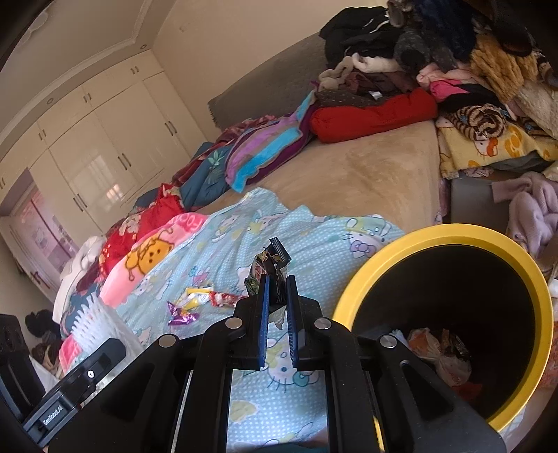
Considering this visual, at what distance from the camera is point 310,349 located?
0.066m

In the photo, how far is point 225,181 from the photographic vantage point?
983 mm

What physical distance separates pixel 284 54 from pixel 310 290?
172.2 cm

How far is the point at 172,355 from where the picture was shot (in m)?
0.057

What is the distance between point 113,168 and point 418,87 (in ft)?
9.970

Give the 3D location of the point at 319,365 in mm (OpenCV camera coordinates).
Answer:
(15, 49, 64)

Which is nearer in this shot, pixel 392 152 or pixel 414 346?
pixel 414 346

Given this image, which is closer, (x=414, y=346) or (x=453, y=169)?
(x=414, y=346)

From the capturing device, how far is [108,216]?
209.5 centimetres

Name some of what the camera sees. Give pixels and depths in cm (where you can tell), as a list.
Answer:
- yellow bin (523, 279)
- snack wrapper (270, 265): 12.3 cm

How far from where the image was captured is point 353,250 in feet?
1.037

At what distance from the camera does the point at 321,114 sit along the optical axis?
73.2cm

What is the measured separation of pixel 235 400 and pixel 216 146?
149.1cm

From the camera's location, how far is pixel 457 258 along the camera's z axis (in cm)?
20.9

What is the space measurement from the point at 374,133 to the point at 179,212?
2.665 ft

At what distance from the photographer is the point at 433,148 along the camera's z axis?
21.10 inches

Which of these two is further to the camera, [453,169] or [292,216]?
[453,169]

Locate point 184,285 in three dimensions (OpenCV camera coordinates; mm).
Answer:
(-214, 130, 450)
